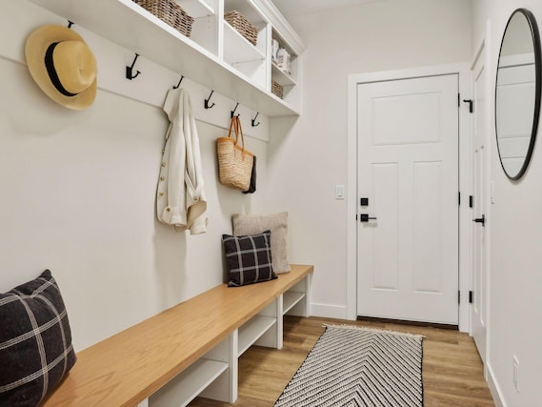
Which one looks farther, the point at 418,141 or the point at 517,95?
the point at 418,141

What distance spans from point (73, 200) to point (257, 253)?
1.44m

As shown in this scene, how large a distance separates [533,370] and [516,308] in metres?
0.30

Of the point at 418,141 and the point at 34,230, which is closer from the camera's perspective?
the point at 34,230

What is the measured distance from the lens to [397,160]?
3.11m

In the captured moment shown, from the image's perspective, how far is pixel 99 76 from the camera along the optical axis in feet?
5.52

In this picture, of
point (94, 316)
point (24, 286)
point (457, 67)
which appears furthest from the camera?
point (457, 67)

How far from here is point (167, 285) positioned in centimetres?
216

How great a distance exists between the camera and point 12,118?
4.44 feet

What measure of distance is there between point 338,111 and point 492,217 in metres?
1.63

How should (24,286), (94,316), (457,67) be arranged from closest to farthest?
1. (24,286)
2. (94,316)
3. (457,67)

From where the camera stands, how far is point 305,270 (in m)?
3.16

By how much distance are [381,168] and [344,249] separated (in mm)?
750

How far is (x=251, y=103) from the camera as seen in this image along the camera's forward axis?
9.72ft

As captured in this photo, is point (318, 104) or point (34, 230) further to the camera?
point (318, 104)

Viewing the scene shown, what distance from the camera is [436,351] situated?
2563mm

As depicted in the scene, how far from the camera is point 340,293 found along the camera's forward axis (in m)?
3.27

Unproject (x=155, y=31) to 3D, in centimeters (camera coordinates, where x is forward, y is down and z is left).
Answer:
(163, -72, 49)

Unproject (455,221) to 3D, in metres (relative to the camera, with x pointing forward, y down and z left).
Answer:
(2.96, 0.14, -1.45)

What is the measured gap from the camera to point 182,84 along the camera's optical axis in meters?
2.25

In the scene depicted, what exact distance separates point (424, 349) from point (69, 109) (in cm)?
253

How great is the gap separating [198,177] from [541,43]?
5.19 ft

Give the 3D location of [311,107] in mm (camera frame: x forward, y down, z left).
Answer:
(3373, -850, -355)
